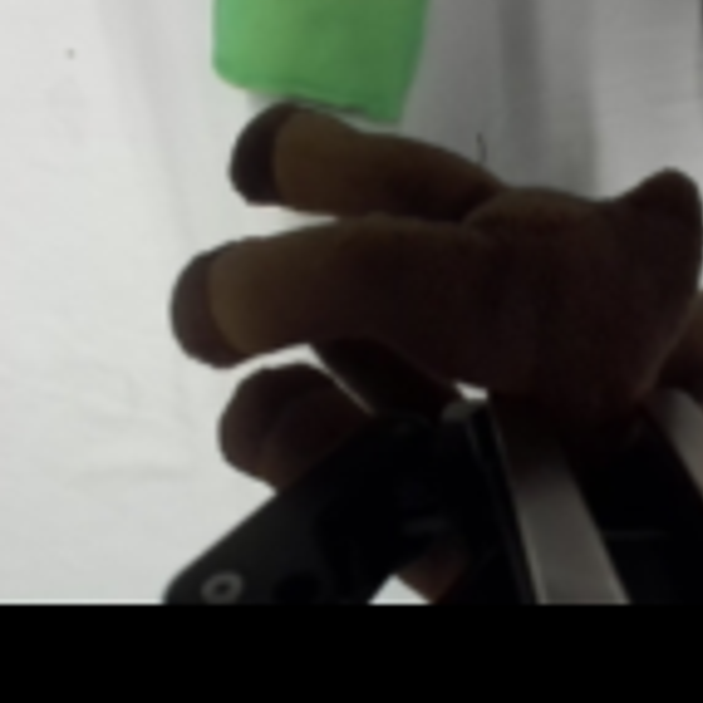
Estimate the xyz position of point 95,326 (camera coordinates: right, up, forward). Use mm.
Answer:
(-141, 15, 353)

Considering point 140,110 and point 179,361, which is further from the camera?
point 179,361

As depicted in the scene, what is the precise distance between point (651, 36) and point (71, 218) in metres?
0.315

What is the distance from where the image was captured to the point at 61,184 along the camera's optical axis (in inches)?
12.81

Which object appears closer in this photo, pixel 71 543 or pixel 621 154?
pixel 621 154

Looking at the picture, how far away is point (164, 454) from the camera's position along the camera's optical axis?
378 mm

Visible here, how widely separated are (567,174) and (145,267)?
234mm

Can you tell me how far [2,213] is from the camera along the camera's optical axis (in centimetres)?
33.4

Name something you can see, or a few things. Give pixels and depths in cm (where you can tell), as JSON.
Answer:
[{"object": "green block", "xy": [322, 46], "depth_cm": 25.5}, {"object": "deer", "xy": [464, 272]}]

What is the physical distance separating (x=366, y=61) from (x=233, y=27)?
0.201 ft

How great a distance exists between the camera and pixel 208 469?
38.0 centimetres

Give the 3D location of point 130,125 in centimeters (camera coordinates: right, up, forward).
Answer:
(-11.2, 11.6, 31.1)

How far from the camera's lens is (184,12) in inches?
11.40

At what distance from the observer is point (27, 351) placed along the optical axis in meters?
0.362

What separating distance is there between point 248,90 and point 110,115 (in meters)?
0.071

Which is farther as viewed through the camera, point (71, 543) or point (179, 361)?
point (71, 543)

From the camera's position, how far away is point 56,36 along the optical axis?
0.983ft

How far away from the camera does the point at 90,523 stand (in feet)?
1.310
